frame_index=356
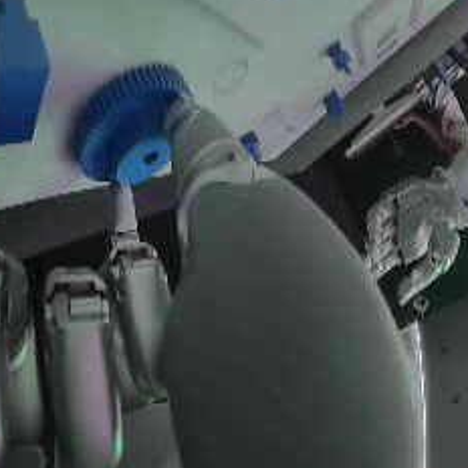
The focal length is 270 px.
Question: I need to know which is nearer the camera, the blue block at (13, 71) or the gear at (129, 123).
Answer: The blue block

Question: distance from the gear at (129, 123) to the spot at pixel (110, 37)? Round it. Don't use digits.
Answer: Three centimetres

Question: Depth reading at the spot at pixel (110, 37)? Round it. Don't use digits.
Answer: Eight centimetres

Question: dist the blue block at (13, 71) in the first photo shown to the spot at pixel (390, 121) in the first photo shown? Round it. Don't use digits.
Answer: One hundred eighty centimetres

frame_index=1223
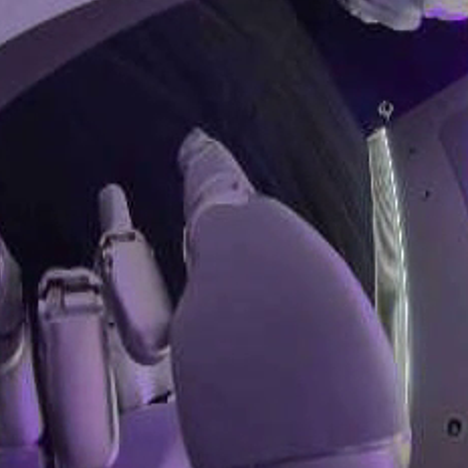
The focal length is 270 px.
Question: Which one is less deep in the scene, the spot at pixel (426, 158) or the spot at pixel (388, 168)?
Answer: The spot at pixel (426, 158)

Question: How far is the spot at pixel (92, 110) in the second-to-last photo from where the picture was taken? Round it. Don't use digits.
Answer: Nine centimetres

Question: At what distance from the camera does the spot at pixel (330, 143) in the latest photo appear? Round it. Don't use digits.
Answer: One hundred eighty-three centimetres

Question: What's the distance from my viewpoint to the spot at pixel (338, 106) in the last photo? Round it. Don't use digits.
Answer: Two hundred twenty-seven centimetres

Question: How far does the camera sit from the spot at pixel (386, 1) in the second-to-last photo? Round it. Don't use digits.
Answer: Sixteen centimetres

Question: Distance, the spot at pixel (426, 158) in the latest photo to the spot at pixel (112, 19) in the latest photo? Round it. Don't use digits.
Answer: Two hundred sixty centimetres

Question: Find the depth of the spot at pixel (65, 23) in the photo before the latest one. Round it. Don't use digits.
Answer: Six centimetres

